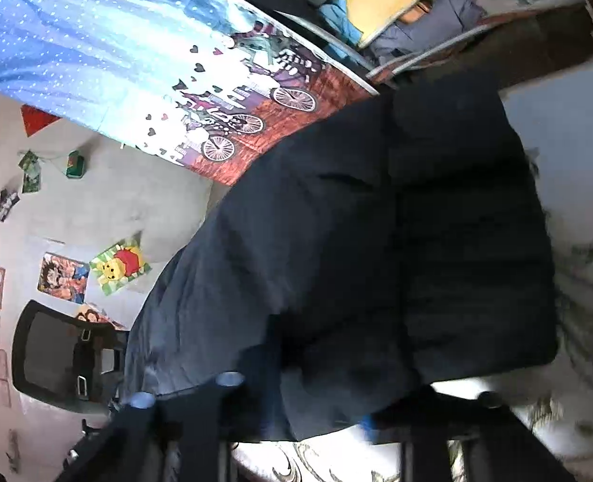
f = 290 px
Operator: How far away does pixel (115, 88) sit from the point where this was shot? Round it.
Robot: Approx. 61 cm
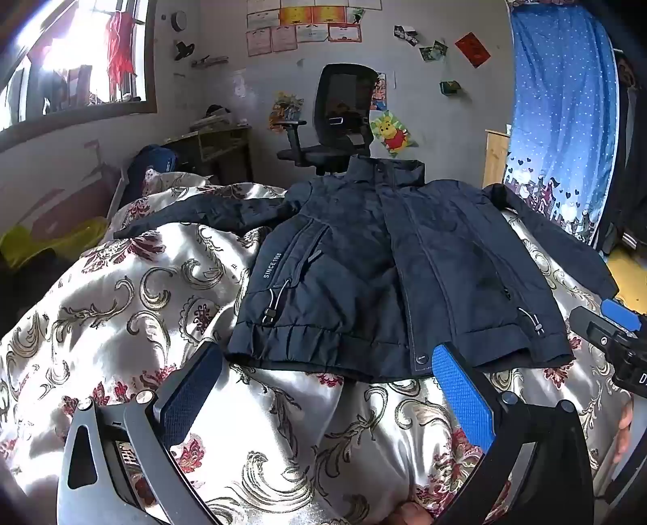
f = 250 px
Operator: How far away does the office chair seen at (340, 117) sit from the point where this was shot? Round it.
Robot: Approx. 111 cm
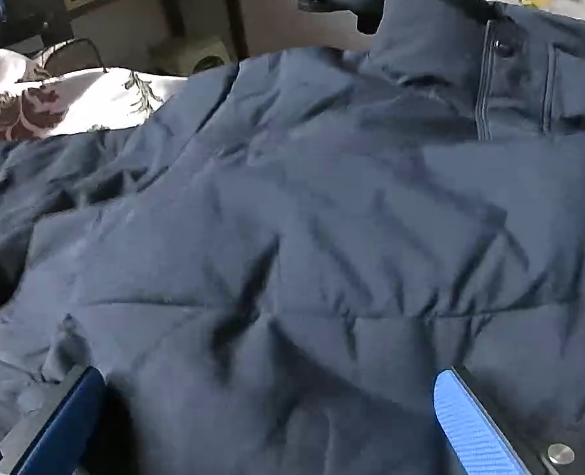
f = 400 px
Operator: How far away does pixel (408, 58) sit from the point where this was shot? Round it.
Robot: Approx. 27 cm
